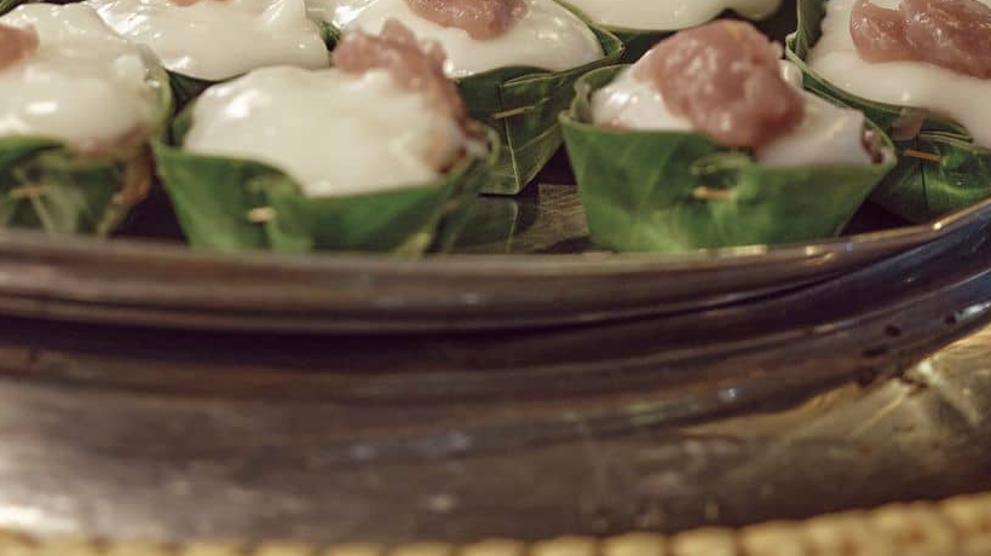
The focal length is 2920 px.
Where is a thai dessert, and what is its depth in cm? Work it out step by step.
Location: (718, 149)
Edge pixels: (568, 137), (892, 156)
Span in pixels = √((892 − 568)² + (156 − 137)²) = 325 px
Actual span ≈ 5.5 cm
Depth = focal length × actual span ÷ span in pixels = 2920 × 5.5 ÷ 325 = 49.4 cm
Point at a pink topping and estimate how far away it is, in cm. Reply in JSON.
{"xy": [935, 35], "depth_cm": 51.7}
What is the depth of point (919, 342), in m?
0.488
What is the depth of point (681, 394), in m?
0.471
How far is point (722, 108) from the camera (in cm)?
48.6
